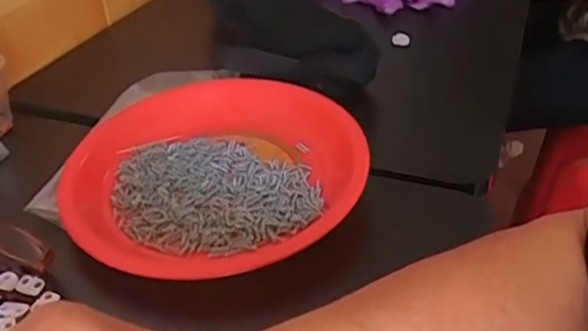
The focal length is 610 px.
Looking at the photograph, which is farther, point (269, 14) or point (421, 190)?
point (269, 14)

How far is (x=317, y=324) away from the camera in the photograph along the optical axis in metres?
0.252

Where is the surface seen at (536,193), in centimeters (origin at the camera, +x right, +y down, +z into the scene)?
(51.3, 6.0, 127.9)

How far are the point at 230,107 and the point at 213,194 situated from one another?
0.350ft

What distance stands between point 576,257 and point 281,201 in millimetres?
206

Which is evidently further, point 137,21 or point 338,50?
point 137,21

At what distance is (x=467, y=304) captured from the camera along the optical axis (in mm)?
290

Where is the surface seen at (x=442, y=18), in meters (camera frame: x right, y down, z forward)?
(0.196, -0.194, 0.801)

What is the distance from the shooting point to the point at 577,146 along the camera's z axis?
3.820ft

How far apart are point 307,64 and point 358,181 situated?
18.9 centimetres

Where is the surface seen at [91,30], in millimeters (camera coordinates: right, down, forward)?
(-250, -167, 750)

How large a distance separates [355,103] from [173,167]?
234 millimetres

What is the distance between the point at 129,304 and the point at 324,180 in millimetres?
168

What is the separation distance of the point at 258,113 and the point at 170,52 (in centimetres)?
31.2

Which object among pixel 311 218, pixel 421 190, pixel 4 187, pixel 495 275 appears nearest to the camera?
pixel 495 275

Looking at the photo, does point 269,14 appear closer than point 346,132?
No

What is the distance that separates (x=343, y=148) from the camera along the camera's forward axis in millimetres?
476

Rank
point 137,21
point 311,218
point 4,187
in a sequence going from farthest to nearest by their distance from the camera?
point 137,21 > point 4,187 > point 311,218

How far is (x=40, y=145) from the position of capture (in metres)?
0.589

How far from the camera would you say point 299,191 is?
457mm

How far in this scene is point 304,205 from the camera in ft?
1.448

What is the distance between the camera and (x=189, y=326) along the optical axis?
0.417 meters

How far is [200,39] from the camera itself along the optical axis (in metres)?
0.787
